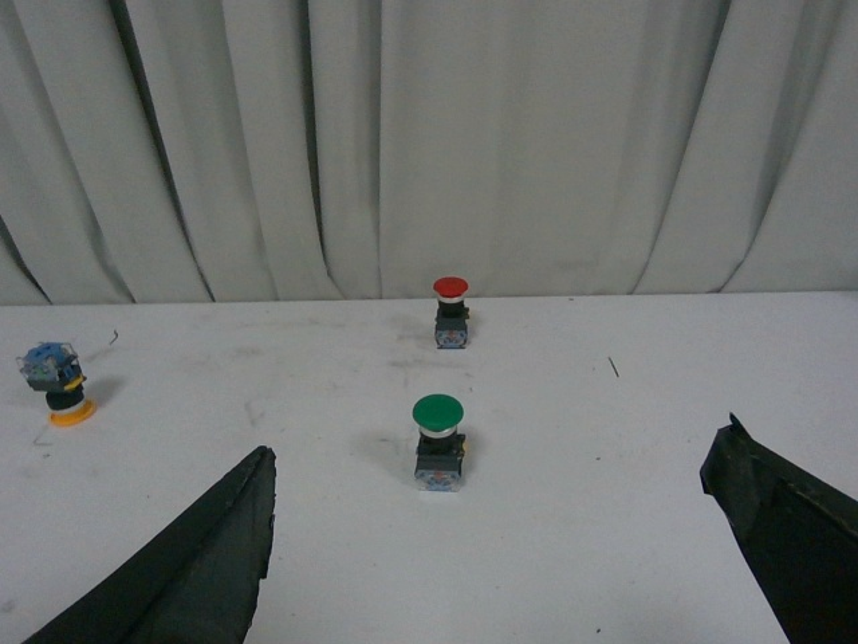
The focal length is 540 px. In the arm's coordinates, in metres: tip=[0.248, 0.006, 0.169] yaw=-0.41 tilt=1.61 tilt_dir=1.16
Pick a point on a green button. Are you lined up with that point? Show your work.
Green button: at (439, 412)
Going straight down, the gripper lands: below the image
Gap right in the image ~ -0.007 m
Gap up in the image ~ 0.257 m
Image right, in the arm's axes = (cos(yaw), sin(yaw)) = (cos(-0.41), sin(-0.41)) = (0.917, -0.399)
Image up, in the arm's axes = (-sin(yaw), cos(yaw)) = (0.399, 0.917)
Move = gap right * image right + gap up * image up = -0.007 * (0.917, -0.399) + 0.257 * (0.399, 0.917) = (0.096, 0.238) m
Goal = tip + move = (0.248, 0.006) + (0.096, 0.238) = (0.344, 0.244) m
Distance to move = sqrt(0.096**2 + 0.238**2) = 0.257 m
Lined up (within 0.02 m)? 0.257 >= 0.02, so no
